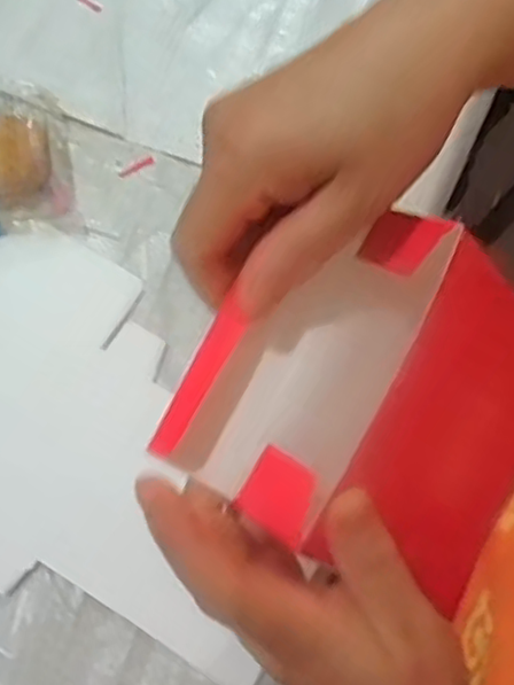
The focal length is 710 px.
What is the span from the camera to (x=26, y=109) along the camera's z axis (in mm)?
493

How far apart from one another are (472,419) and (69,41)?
400 millimetres

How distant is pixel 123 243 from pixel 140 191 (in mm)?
41

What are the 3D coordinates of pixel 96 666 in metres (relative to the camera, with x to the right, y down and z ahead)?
(-0.095, 0.190, 0.411)

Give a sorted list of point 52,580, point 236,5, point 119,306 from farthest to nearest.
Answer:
point 236,5, point 119,306, point 52,580

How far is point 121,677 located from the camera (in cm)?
41.0

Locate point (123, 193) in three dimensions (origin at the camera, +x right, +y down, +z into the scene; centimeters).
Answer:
(-9.4, -10.5, 49.0)

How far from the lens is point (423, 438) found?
12.75 inches

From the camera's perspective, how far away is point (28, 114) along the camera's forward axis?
492mm

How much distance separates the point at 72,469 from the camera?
1.442 ft

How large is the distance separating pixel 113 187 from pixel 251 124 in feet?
0.89

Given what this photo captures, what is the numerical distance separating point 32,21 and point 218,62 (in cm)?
14.7

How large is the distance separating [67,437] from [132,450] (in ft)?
0.14

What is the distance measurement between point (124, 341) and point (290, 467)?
228mm

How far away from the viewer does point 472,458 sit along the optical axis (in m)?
0.33

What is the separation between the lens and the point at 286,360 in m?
0.28

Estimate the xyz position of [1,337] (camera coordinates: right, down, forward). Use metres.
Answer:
(-0.169, -0.003, 0.454)

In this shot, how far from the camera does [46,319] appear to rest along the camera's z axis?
46.2 cm

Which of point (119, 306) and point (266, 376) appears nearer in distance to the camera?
point (266, 376)

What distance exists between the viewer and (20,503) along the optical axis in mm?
427

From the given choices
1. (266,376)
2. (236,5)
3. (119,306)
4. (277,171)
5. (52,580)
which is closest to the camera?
(277,171)
